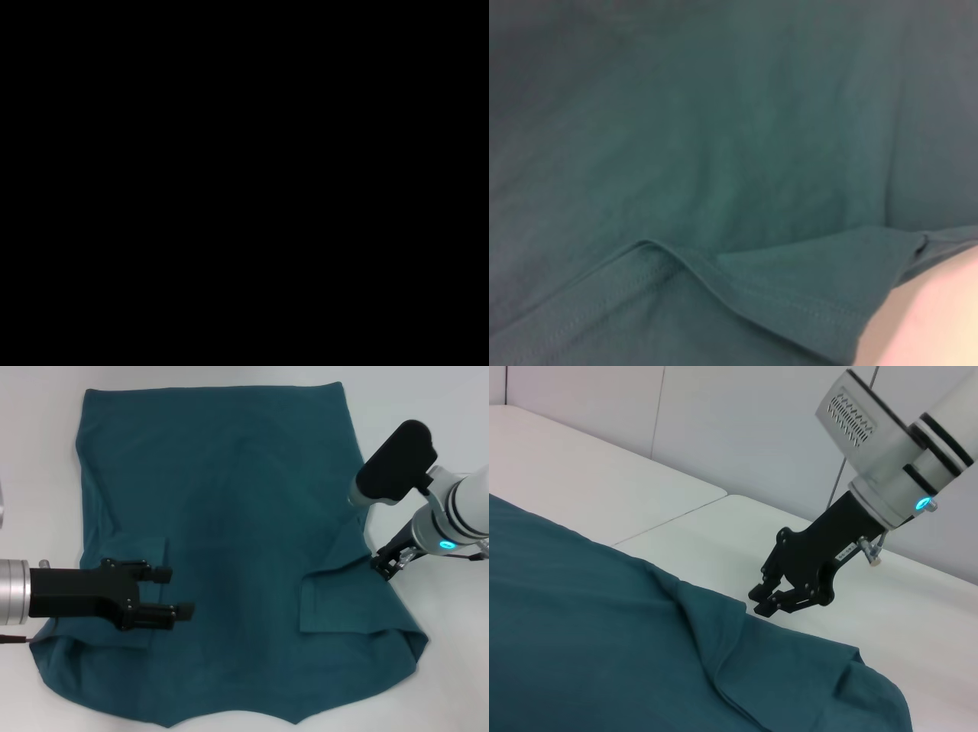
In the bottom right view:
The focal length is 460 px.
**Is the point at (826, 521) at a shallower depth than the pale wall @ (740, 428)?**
Yes.

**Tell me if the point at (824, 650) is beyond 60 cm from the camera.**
No.

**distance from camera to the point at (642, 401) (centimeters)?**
~92.3 cm.

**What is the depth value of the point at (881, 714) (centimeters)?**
~41.2 cm.

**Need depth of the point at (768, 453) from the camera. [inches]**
~33.4 in.

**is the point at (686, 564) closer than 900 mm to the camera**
Yes.

